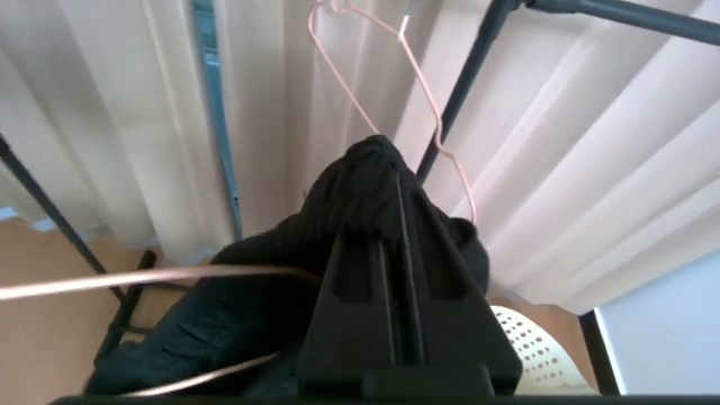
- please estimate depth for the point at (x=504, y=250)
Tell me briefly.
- 45.5 inches from the camera.
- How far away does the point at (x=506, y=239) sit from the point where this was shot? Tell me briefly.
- That's 43.3 inches.
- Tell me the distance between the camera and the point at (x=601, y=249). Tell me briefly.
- Maybe 43.1 inches.
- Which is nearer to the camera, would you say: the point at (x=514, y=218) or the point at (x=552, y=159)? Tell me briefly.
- The point at (x=552, y=159) is closer to the camera.
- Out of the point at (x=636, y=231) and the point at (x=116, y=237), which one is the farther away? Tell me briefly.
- That would be the point at (x=116, y=237).
